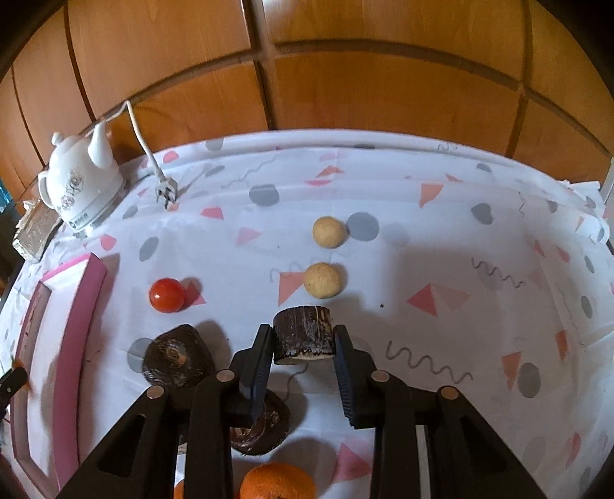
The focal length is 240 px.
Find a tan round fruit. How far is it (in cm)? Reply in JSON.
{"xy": [329, 231], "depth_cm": 18.7}
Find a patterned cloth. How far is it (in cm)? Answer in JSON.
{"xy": [476, 265], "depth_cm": 17.1}
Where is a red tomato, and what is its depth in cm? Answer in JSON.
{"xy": [167, 293], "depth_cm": 15.8}
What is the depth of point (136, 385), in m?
0.130
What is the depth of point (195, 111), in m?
0.280
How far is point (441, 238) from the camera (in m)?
0.191
